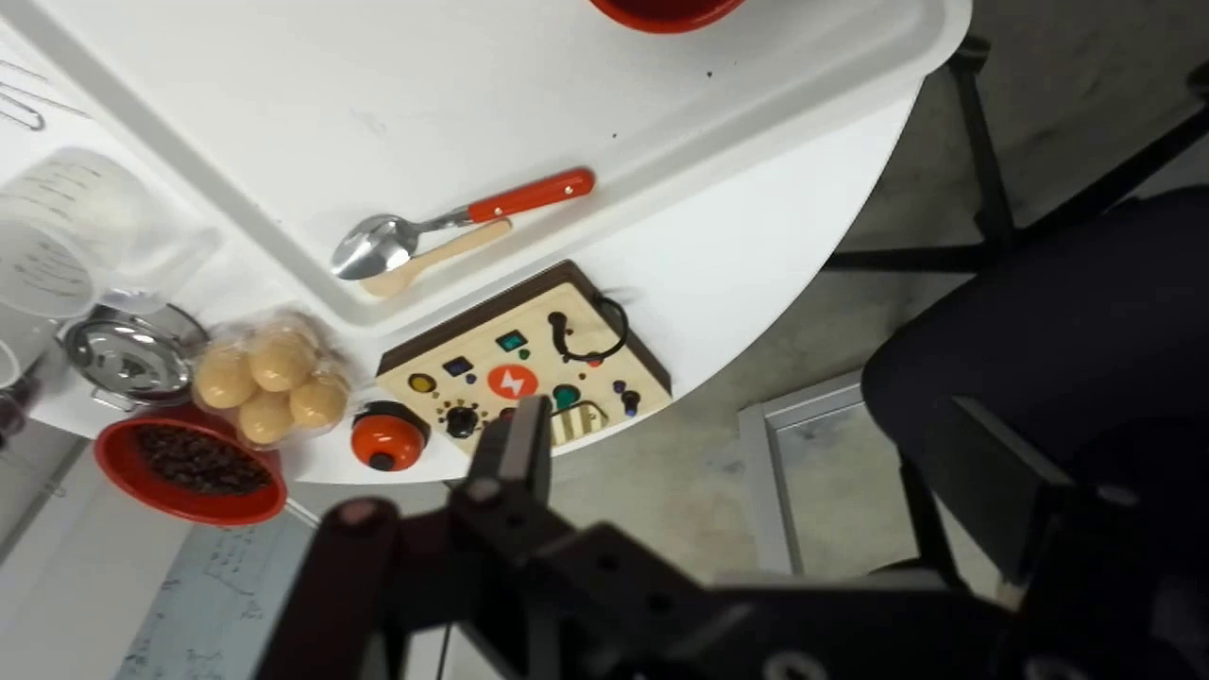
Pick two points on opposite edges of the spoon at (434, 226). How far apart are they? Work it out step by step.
Physical span ≈ 18.2 cm
Edges: (331, 259), (593, 177)
Span in the image = √((593 − 331)² + (259 − 177)²) = 275 px
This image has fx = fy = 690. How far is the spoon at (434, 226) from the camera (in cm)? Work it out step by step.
Depth = focal length × physical span / span in the image = 690 × 18.2 / 275 = 45.7 cm
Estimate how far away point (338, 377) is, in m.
0.568
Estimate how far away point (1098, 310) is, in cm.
73.7
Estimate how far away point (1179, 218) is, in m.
0.712
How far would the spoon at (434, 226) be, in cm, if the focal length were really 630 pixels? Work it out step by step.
Depth = focal length × physical span / span in the image = 630 × 18.2 / 275 = 41.7 cm
